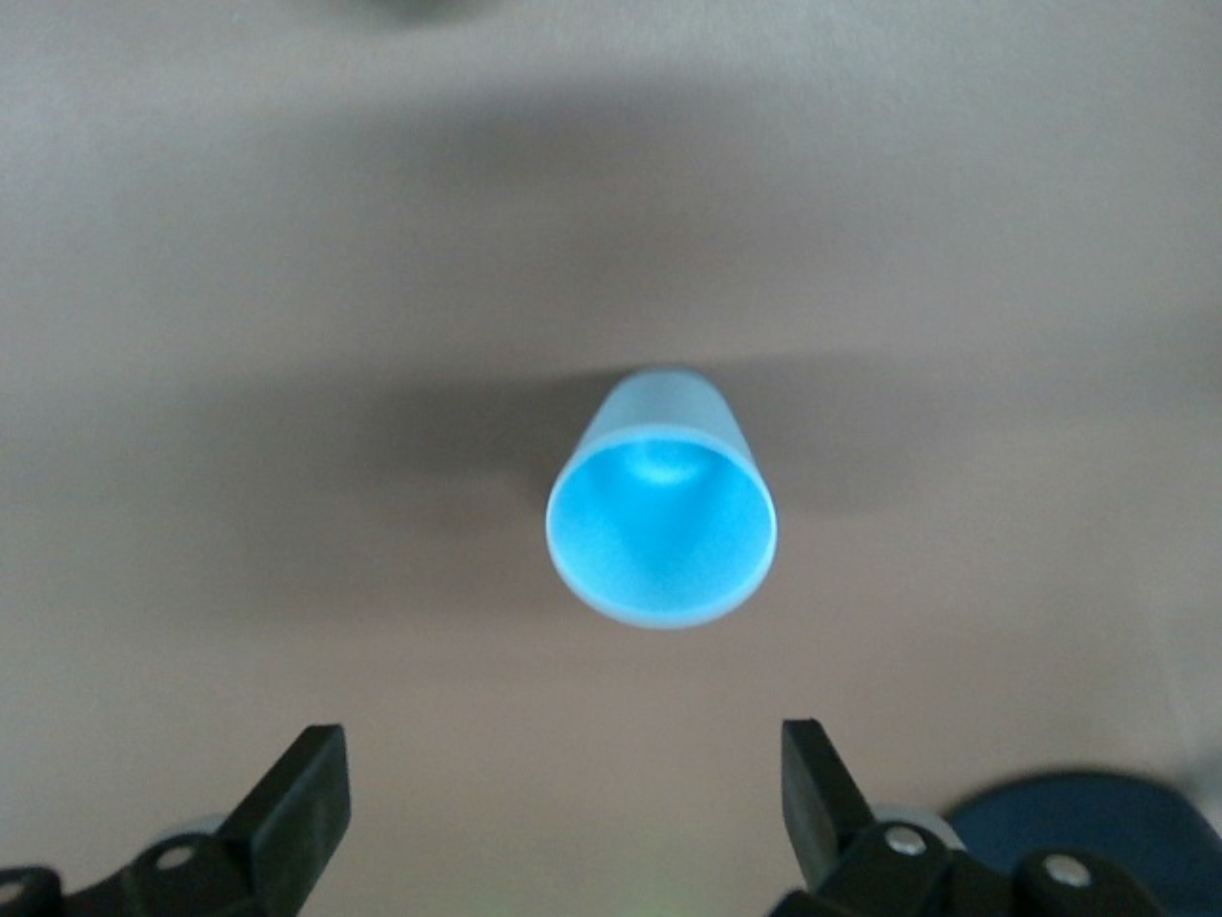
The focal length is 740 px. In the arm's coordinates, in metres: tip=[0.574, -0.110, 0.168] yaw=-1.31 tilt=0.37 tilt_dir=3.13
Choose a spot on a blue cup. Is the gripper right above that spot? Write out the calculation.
Blue cup: at (659, 507)
Where the gripper would land: (627, 416)
Offset right in the picture: about 0.015 m
Offset up in the picture: about -0.037 m
Picture right, in the arm's axes = (cos(yaw), sin(yaw)) = (cos(-1.31), sin(-1.31)) = (0.258, -0.966)
Picture up, in the arm's axes = (-sin(yaw), cos(yaw)) = (0.966, 0.258)
Move = offset right * picture right + offset up * picture up = 0.015 * (0.258, -0.966) + (-0.037) * (0.966, 0.258) = (-0.032, -0.024) m
New position = tip + move = (0.574, -0.110) + (-0.032, -0.024) = (0.542, -0.134) m
Length of the move = sqrt((-0.032)^2 + (-0.024)^2) = 0.040 m
Lined up (within 0.02 m)? 0.040 >= 0.02, so no
